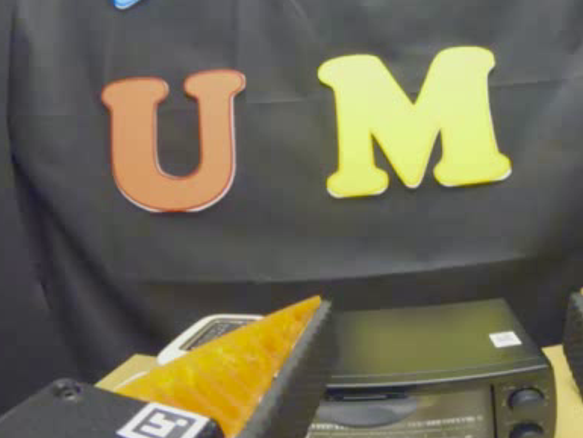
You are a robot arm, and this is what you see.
In this picture, how far from the camera is the spot at column 130, row 196 (mm)? 1008 mm
From the camera, how far is the spot at column 471, row 47 (mm)? 911 mm
Now determine: the spot at column 558, row 73 or the spot at column 100, row 146, which is farther from the camera? the spot at column 100, row 146
